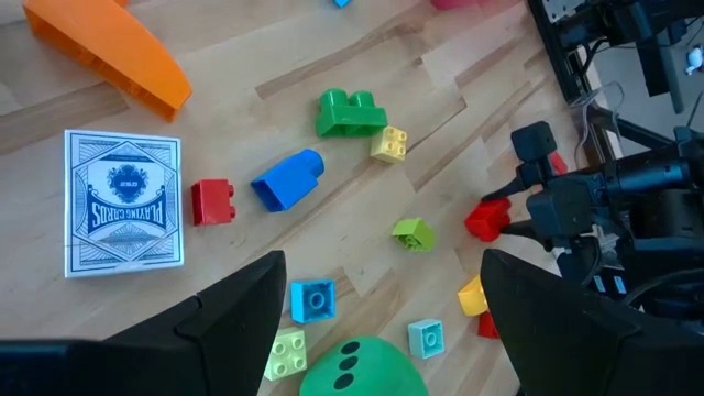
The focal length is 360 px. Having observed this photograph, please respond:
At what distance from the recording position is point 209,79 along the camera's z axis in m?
0.29

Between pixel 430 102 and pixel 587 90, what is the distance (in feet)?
1.36

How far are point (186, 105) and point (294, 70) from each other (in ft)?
0.35

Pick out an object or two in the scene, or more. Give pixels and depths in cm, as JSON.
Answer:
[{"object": "card", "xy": [124, 200], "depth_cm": 23.1}]

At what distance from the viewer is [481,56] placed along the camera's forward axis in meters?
0.51

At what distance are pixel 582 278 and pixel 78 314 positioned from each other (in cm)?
45.8

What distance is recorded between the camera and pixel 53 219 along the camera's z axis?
224 millimetres

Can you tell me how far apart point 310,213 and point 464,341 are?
0.26 m

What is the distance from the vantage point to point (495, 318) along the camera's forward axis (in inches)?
3.87

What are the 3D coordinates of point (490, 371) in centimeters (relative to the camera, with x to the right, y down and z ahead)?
(17.3, 21.7, 45.3)

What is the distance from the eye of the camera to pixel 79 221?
0.22 meters

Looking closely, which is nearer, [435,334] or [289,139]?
[289,139]

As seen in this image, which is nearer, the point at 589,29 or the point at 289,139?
the point at 289,139

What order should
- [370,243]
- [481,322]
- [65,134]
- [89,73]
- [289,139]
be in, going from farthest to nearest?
1. [481,322]
2. [370,243]
3. [289,139]
4. [89,73]
5. [65,134]

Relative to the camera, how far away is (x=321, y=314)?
0.999 ft

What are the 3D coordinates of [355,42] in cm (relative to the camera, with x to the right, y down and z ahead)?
(0.1, -17.1, 38.0)

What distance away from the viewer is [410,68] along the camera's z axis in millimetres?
425

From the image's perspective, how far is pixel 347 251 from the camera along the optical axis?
0.35m
